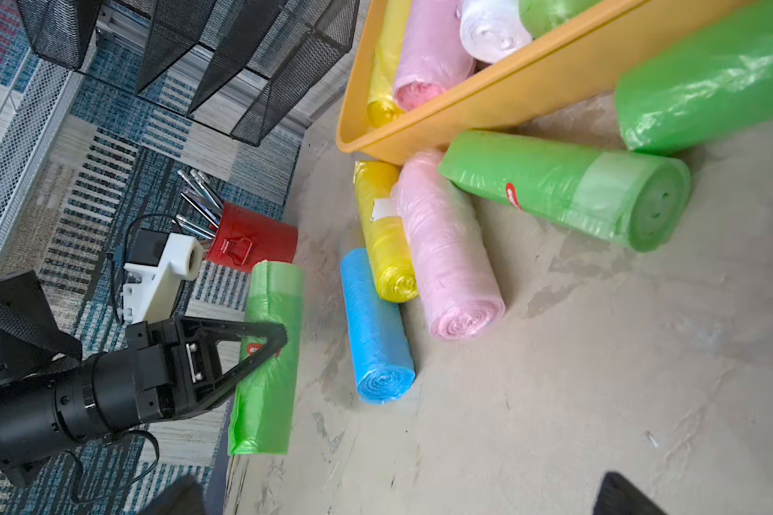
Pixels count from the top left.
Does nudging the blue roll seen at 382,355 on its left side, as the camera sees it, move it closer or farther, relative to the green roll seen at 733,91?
Closer
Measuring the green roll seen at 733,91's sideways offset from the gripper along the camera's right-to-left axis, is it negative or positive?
Negative
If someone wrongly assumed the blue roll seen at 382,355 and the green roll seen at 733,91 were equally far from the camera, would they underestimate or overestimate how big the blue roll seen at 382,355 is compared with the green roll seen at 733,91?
Underestimate
